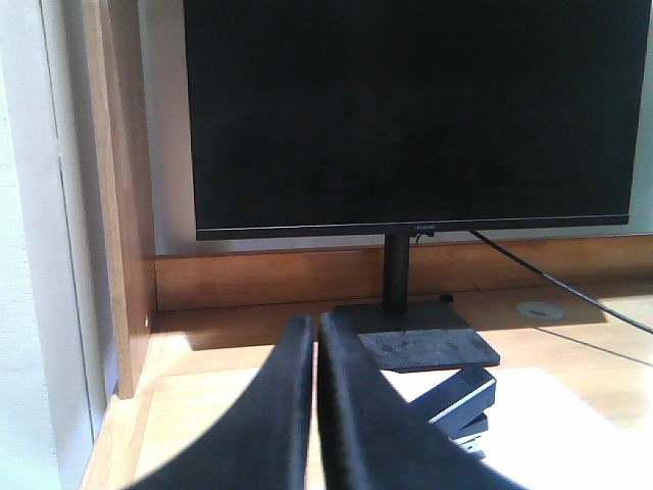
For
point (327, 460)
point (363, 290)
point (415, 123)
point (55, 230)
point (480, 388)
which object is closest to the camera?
point (327, 460)

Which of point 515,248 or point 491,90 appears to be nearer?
point 491,90

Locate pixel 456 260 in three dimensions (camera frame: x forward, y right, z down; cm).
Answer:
(79.9, 23.1, 6.1)

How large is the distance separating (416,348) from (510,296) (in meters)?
0.255

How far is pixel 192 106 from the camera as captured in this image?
539mm

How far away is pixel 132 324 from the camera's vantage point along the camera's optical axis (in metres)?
0.521

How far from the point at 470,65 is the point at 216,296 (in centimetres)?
46.4

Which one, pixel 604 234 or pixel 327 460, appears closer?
pixel 327 460

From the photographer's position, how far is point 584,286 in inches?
32.12

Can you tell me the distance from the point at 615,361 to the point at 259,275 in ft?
1.530

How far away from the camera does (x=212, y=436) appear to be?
69mm

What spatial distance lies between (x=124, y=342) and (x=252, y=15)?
36.2 cm

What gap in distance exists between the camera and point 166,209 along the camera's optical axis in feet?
2.367

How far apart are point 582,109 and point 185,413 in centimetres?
56.5

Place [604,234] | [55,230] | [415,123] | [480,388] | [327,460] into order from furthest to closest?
[604,234] → [415,123] → [55,230] → [480,388] → [327,460]

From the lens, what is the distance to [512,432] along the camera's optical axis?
450mm

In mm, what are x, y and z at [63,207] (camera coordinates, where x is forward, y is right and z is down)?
(554, -274, -17)

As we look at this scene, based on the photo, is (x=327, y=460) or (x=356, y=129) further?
(x=356, y=129)

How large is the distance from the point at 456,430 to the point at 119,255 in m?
0.337

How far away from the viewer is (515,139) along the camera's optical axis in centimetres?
60.3

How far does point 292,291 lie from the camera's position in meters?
0.750

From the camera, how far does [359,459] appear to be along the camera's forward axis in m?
0.062

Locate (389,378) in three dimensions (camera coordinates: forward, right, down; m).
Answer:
(0.546, 0.084, 0.170)
